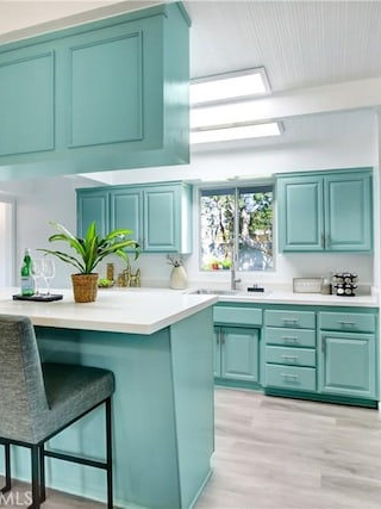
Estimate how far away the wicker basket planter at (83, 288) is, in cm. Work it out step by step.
Edges: (84, 273), (84, 303)
Physical size ≈ 16.3 cm
Size in the image = 303 − 273 = 30 px
Focal length ≈ 350 px
Depth = focal length × physical size / size in the image = 350 × 16.3 / 30 = 190.2 cm
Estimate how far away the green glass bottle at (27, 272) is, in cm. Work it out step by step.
Edges: (26, 248), (29, 296)
Physical size ≈ 28.5 cm
Size in the image = √((29 − 26)² + (296 − 248)²) = 48 px
Depth = focal length × physical size / size in the image = 350 × 28.5 / 48 = 207.8 cm
